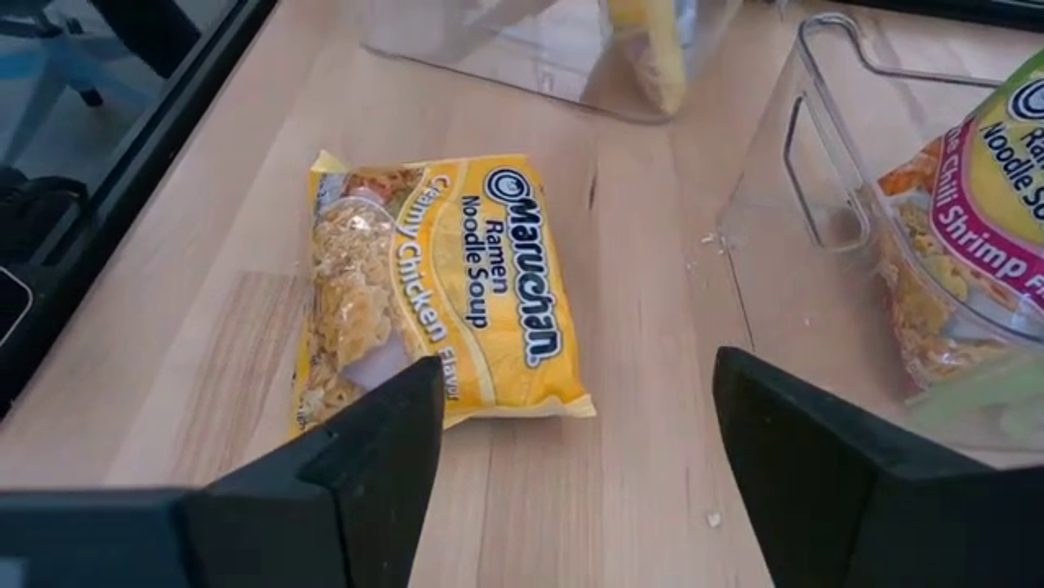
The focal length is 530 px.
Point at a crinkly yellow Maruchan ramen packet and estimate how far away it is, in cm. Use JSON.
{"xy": [436, 280], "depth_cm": 20.9}
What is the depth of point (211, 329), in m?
0.23
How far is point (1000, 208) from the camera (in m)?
0.21
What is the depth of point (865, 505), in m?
0.07
